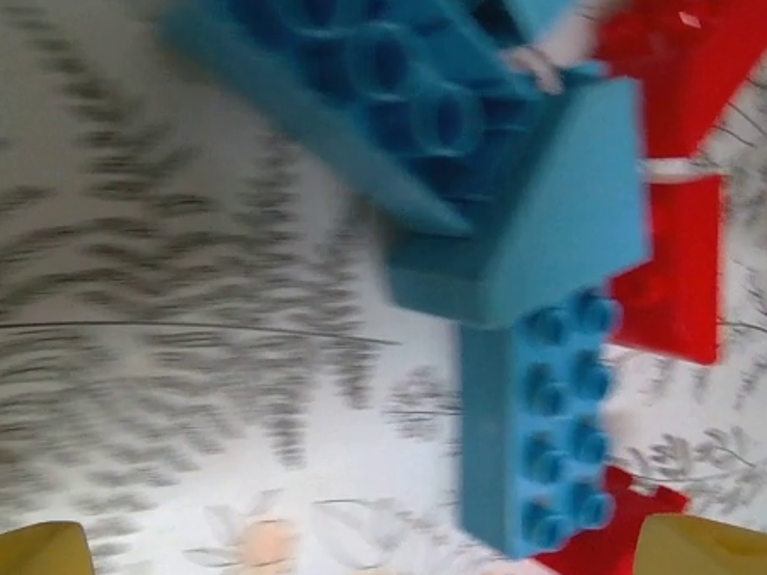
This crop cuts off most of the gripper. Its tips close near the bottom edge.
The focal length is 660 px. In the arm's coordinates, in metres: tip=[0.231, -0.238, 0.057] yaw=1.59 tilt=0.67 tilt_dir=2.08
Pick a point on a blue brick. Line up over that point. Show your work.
Blue brick: pixel (317, 14)
Where the gripper would land: (232, 453)
Offset right in the image ≈ 0.008 m
Offset up in the image ≈ 0.078 m
Image right, in the arm's axes = (cos(yaw), sin(yaw)) = (cos(1.59), sin(1.59)) = (-0.019, 1.000)
Image up, in the arm's axes = (-sin(yaw), cos(yaw)) = (-1.000, -0.019)
Move = offset right · image right + offset up · image up = 0.008 · (-0.019, 1.000) + 0.078 · (-1.000, -0.019) = (-0.078, 0.007) m
Goal = tip + move = (0.231, -0.238) + (-0.078, 0.007) = (0.153, -0.231) m
Distance to move = √((-0.078)² + 0.007²) = 0.078 m
Already lined up (within 0.02 m)? 0.078 ≥ 0.02, so no
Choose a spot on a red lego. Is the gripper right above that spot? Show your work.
Red lego: pixel (691, 41)
Where the gripper would land: (232, 453)
Offset right in the image ≈ 0.100 m
Offset up in the image ≈ 0.082 m
Image right, in the arm's axes = (cos(yaw), sin(yaw)) = (cos(1.59), sin(1.59)) = (-0.019, 1.000)
Image up, in the arm's axes = (-sin(yaw), cos(yaw)) = (-1.000, -0.019)
Move = offset right · image right + offset up · image up = 0.100 · (-0.019, 1.000) + 0.082 · (-1.000, -0.019) = (-0.084, 0.098) m
Goal = tip + move = (0.231, -0.238) + (-0.084, 0.098) = (0.147, -0.140) m
Distance to move = √((-0.084)² + 0.098²) = 0.129 m
Lined up (within 0.02 m)? 0.129 ≥ 0.02, so no
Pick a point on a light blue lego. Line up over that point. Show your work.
Light blue lego: pixel (536, 380)
Where the gripper would land: (232, 453)
Offset right in the image ≈ 0.063 m
Offset up in the image ≈ 0.009 m
Image right, in the arm's axes = (cos(yaw), sin(yaw)) = (cos(1.59), sin(1.59)) = (-0.019, 1.000)
Image up, in the arm's axes = (-sin(yaw), cos(yaw)) = (-1.000, -0.019)
Move = offset right · image right + offset up · image up = 0.063 · (-0.019, 1.000) + 0.009 · (-1.000, -0.019) = (-0.010, 0.063) m
Goal = tip + move = (0.231, -0.238) + (-0.010, 0.063) = (0.221, -0.175) m
Distance to move = √((-0.010)² + 0.063²) = 0.064 m
Already lined up (within 0.02 m)? 0.064 ≥ 0.02, so no
